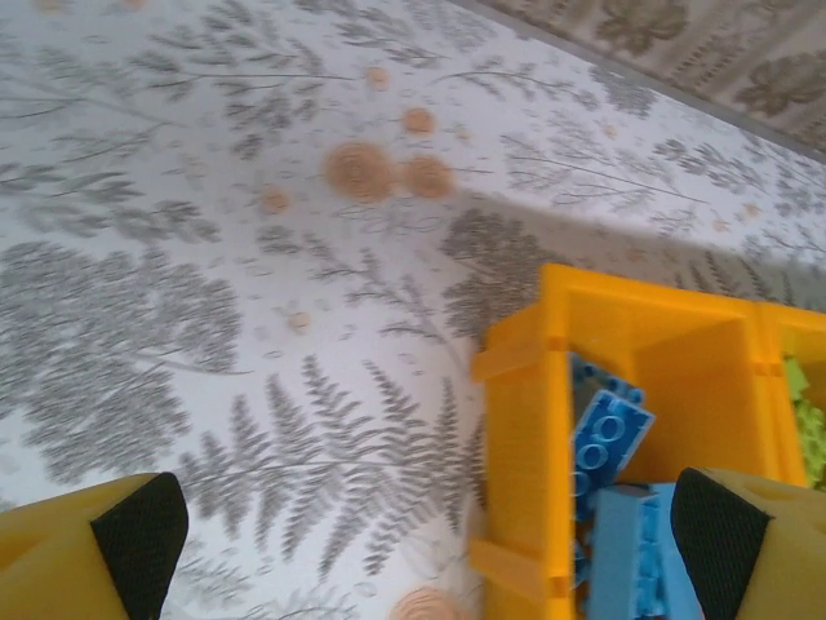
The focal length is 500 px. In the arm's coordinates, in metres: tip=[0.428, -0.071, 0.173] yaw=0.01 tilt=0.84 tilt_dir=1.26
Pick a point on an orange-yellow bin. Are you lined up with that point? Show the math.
Orange-yellow bin: pixel (692, 348)
Going straight down, the gripper lands at: (315, 491)
Gap right in the image ≈ 0.188 m
Gap up in the image ≈ 0.068 m
Image right, in the arm's axes = (cos(yaw), sin(yaw)) = (cos(0.01), sin(0.01)) = (1.000, 0.010)
Image up, in the arm's axes = (-sin(yaw), cos(yaw)) = (-0.010, 1.000)
Move = gap right * image right + gap up * image up = 0.188 * (1.000, 0.010) + 0.068 * (-0.010, 1.000) = (0.187, 0.070) m
Target = tip + move = (0.428, -0.071) + (0.187, 0.070) = (0.615, -0.001) m
Length of the move = sqrt(0.187^2 + 0.070^2) = 0.200 m
Lined up (within 0.02 m)? 0.200 >= 0.02, so no
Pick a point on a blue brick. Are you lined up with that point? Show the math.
Blue brick: pixel (612, 426)
Going straight down, the gripper lands at: (315, 491)
Gap right in the image ≈ 0.135 m
Gap up in the image ≈ 0.028 m
Image right, in the arm's axes = (cos(yaw), sin(yaw)) = (cos(0.01), sin(0.01)) = (1.000, 0.010)
Image up, in the arm's axes = (-sin(yaw), cos(yaw)) = (-0.010, 1.000)
Move = gap right * image right + gap up * image up = 0.135 * (1.000, 0.010) + 0.028 * (-0.010, 1.000) = (0.135, 0.029) m
Target = tip + move = (0.428, -0.071) + (0.135, 0.029) = (0.563, -0.042) m
Length of the move = sqrt(0.135^2 + 0.029^2) = 0.138 m
Lined up (within 0.02 m)? 0.138 >= 0.02, so no
